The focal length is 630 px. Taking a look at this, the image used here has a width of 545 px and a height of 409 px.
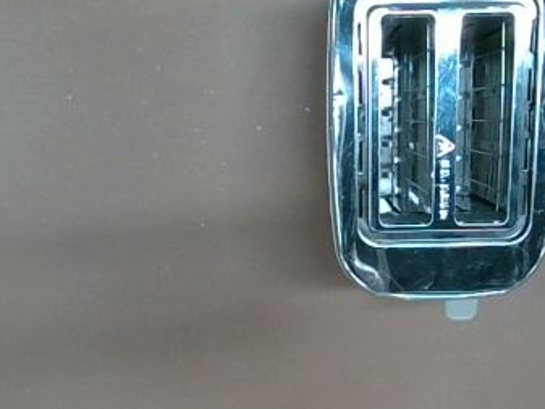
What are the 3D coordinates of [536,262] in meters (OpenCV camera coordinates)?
(0.185, 0.041, 0.425)

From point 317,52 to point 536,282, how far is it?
1.016ft

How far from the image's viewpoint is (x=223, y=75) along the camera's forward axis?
603mm

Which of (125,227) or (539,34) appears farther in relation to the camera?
(125,227)

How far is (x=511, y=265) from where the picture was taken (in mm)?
424

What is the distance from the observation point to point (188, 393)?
0.65m

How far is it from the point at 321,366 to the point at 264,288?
0.10 meters

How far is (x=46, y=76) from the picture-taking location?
61.3 cm

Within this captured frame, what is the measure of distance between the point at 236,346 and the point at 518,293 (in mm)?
289

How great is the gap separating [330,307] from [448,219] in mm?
226

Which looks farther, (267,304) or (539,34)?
(267,304)

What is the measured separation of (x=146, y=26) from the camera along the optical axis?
602mm

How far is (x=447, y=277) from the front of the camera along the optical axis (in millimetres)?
429

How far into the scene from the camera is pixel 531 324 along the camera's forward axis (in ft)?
2.00

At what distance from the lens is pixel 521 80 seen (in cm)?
41.2

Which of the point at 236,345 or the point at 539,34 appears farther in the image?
the point at 236,345

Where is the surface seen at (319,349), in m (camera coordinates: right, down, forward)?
(0.048, 0.149, 0.629)

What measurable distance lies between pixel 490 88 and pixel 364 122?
0.371ft

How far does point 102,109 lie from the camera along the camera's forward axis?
2.013 ft

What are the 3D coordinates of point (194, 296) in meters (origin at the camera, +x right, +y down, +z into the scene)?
(-0.077, 0.094, 0.631)

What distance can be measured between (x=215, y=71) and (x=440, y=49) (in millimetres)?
251
